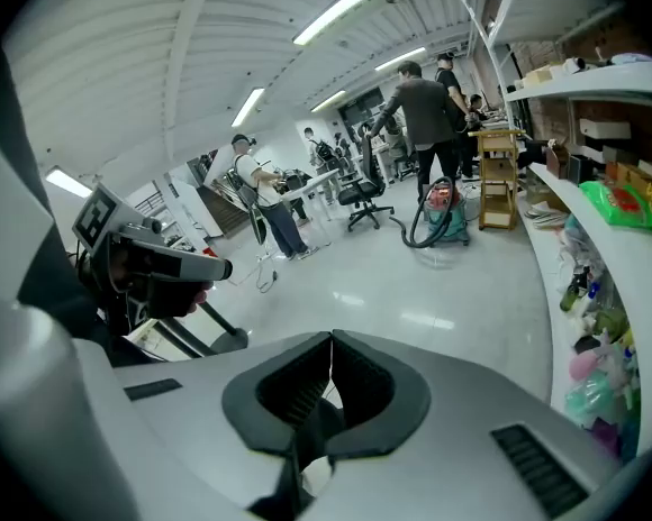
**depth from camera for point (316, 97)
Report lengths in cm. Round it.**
About 379 cm.

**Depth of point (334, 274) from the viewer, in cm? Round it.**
About 164 cm.

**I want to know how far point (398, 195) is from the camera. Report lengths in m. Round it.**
About 2.50 m.

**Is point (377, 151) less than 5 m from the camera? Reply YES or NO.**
YES.

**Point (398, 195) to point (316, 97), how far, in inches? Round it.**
About 169 in.

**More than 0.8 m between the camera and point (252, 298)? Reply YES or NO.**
YES.

